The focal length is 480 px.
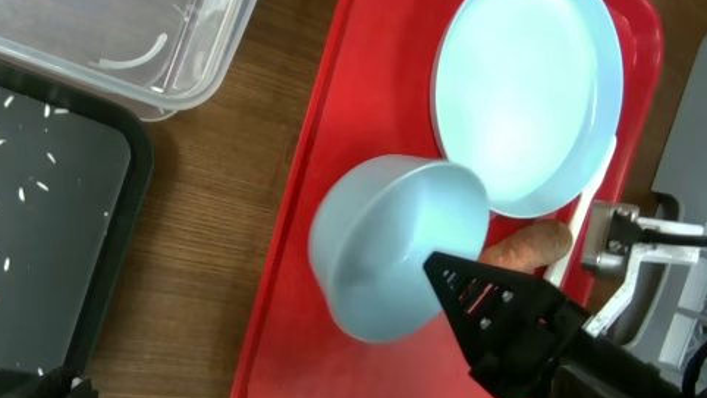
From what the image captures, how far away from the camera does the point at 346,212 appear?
10.67 inches

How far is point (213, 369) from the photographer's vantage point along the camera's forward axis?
29.6cm

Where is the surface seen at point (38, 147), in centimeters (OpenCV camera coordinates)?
(-16.4, -2.7, 23.8)

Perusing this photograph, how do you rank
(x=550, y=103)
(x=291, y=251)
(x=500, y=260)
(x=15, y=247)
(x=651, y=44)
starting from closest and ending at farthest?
(x=15, y=247) < (x=291, y=251) < (x=500, y=260) < (x=550, y=103) < (x=651, y=44)

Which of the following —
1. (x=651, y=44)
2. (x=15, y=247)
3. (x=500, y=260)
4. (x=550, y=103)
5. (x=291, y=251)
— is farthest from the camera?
(x=651, y=44)

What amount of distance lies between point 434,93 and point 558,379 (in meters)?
0.266

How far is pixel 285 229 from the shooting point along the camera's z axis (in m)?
0.303

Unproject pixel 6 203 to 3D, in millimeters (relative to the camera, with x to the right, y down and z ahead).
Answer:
(-180, 2, 233)

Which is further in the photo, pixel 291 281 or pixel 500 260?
pixel 500 260

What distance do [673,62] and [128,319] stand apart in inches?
20.03

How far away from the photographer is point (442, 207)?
0.310 m

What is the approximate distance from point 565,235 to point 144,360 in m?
0.314

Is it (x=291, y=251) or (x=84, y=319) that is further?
(x=291, y=251)

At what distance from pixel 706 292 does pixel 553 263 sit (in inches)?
5.74

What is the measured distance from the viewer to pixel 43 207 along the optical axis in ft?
0.791

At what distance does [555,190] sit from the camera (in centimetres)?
39.2

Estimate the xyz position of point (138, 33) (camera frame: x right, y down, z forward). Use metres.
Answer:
(-0.115, -0.089, 0.251)

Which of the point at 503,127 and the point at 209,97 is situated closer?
the point at 209,97

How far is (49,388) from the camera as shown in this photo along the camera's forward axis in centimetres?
7.6

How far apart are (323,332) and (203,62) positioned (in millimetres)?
191

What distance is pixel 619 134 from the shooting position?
43.1 centimetres

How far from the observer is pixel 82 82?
0.767ft

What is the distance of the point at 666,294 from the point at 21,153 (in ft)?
1.654
